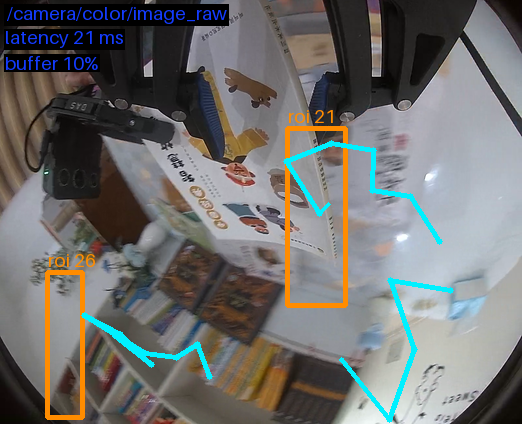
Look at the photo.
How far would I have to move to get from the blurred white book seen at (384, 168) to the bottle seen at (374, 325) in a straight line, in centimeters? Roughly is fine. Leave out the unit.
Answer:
39
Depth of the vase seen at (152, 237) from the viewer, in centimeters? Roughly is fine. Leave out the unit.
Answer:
73
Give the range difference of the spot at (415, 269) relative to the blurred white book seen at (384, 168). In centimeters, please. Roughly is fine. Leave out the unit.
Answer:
11
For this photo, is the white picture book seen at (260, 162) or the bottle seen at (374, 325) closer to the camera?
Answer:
white picture book
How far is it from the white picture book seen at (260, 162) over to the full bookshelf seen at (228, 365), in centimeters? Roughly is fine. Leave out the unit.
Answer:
64
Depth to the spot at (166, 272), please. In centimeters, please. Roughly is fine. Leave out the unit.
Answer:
68
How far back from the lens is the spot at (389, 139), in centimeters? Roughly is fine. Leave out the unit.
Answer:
16
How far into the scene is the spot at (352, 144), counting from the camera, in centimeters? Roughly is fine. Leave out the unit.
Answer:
19
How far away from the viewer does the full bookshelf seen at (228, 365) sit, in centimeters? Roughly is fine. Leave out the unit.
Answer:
48
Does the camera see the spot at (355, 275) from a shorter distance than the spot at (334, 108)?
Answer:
no
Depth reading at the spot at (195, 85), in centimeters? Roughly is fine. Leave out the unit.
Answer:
6
